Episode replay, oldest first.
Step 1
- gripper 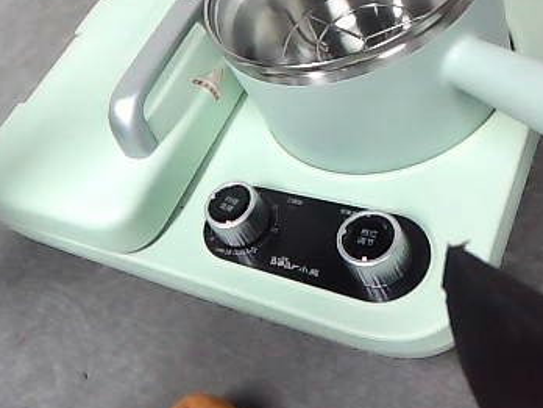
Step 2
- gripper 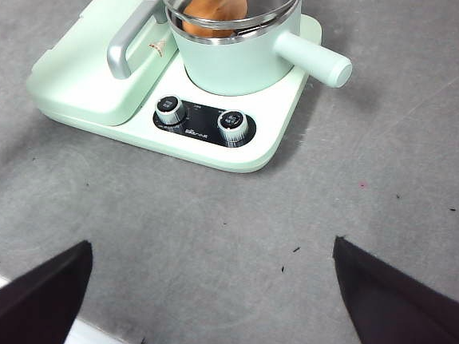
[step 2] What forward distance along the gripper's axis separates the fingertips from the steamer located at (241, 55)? 0.304 metres along the approach axis.
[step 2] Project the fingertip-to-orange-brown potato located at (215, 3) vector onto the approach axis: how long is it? The orange-brown potato located at (215, 3) is 0.346 metres ahead.
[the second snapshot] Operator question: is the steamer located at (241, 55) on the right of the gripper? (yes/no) yes
